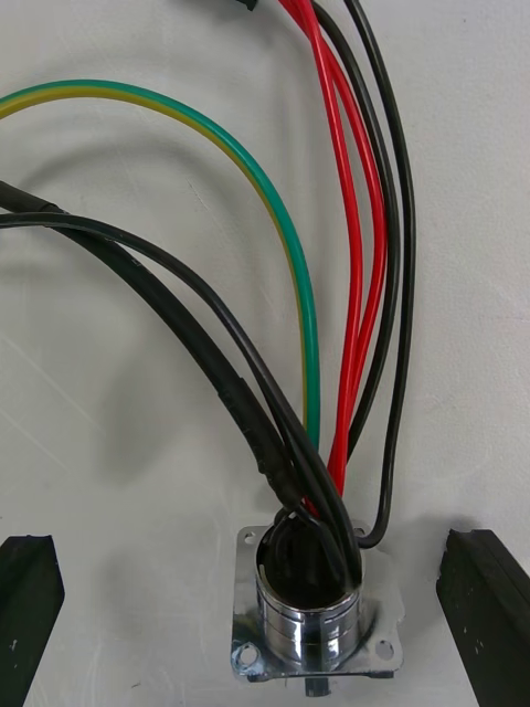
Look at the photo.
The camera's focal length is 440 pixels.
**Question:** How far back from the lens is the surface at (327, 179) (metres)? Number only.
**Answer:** 0.096

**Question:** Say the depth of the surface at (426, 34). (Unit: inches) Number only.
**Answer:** 3.5

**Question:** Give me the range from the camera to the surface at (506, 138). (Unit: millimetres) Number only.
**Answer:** 88

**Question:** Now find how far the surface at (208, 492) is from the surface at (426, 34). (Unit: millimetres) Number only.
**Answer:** 115

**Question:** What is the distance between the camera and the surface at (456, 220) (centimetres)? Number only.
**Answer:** 9.2

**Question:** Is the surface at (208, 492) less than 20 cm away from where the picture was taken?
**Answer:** yes

